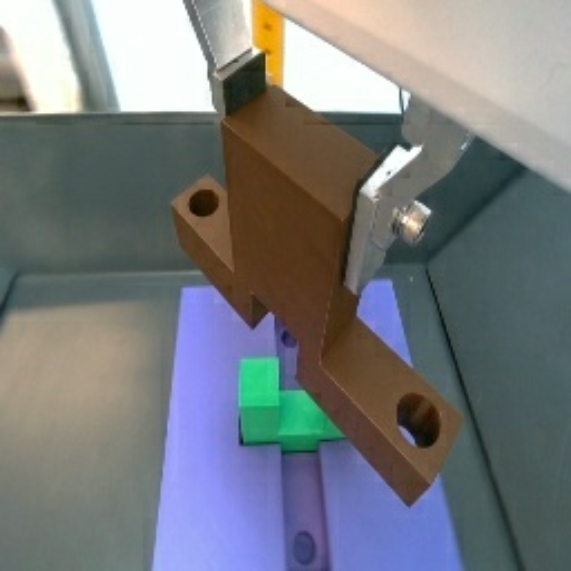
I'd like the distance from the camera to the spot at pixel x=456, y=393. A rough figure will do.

38 centimetres

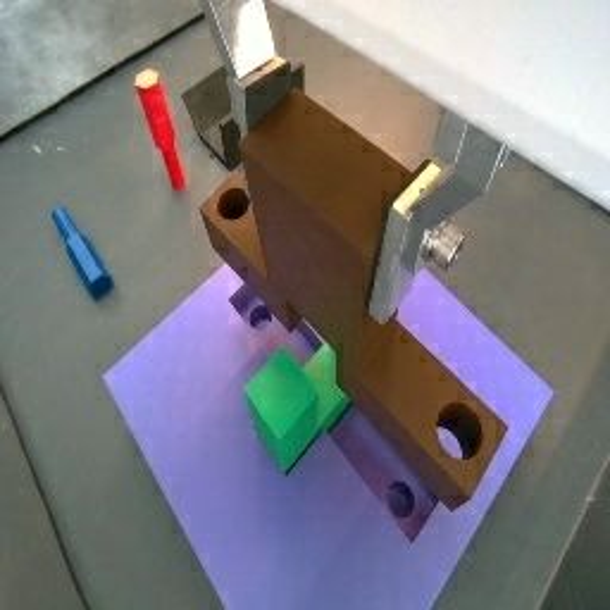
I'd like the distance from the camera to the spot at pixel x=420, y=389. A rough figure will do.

19 centimetres

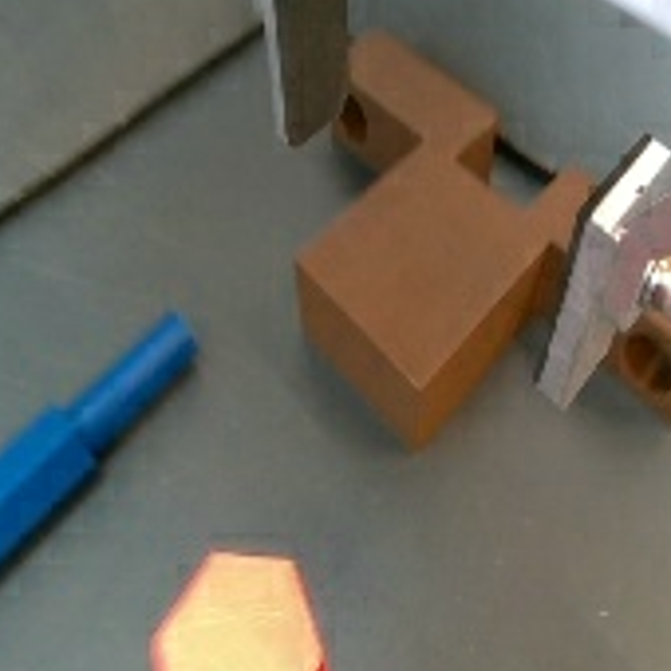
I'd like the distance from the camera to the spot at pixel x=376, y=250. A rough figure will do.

22 centimetres

